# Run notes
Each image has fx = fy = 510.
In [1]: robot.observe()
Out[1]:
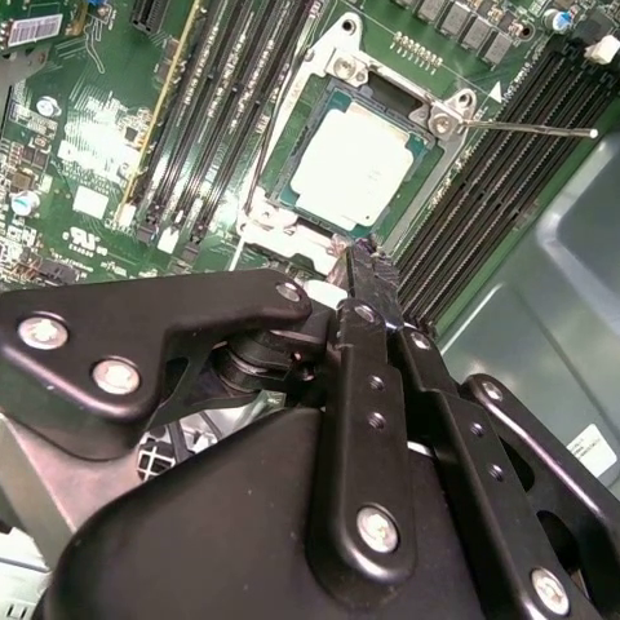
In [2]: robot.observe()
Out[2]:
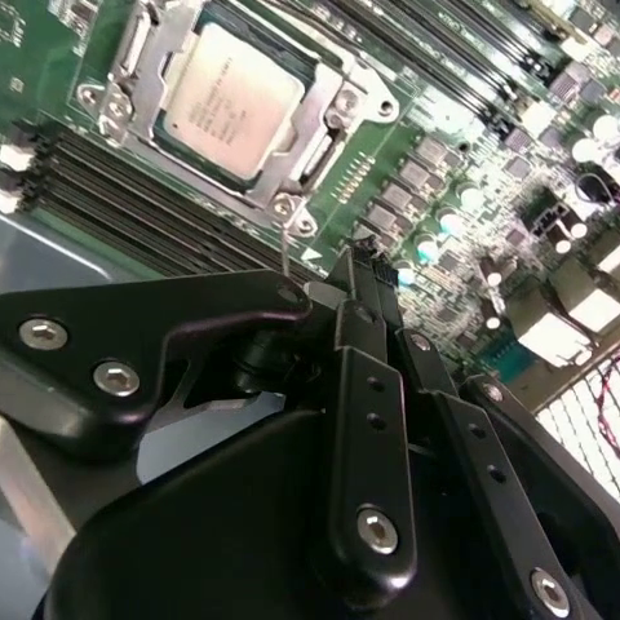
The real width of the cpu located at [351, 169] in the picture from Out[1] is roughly 0.043 m.
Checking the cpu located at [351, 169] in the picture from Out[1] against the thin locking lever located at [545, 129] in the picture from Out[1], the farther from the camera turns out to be the cpu.
